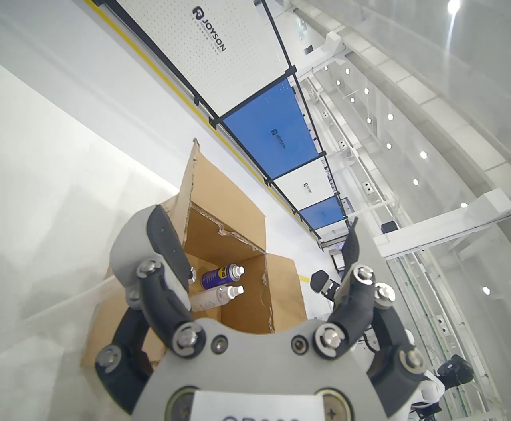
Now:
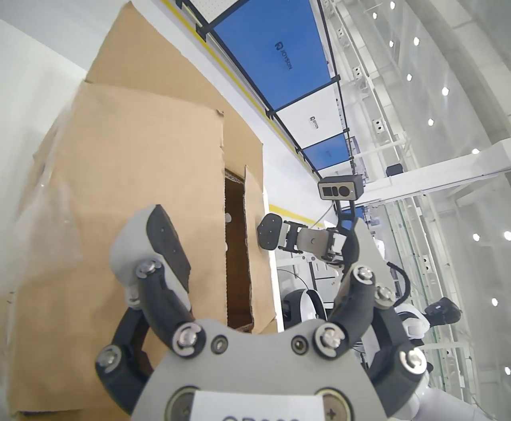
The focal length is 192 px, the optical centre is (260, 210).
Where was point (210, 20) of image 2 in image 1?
[221, 114]
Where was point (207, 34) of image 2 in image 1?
[218, 124]
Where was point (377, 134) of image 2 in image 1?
[368, 195]
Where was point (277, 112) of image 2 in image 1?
[274, 180]
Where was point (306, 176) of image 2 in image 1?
[305, 236]
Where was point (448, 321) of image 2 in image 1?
[462, 380]
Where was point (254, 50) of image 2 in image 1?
[254, 134]
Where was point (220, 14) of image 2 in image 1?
[229, 111]
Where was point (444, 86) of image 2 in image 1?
[422, 151]
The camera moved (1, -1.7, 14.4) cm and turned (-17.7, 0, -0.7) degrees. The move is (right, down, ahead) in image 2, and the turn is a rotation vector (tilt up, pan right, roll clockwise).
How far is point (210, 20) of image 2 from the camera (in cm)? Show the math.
In image 1: (221, 114)
Lens distortion: too large to triangulate
Depth by eye ≈ 175.7 cm
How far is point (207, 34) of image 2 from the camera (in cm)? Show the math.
In image 1: (218, 124)
Lens distortion: too large to triangulate
Depth by eye ≈ 194.0 cm
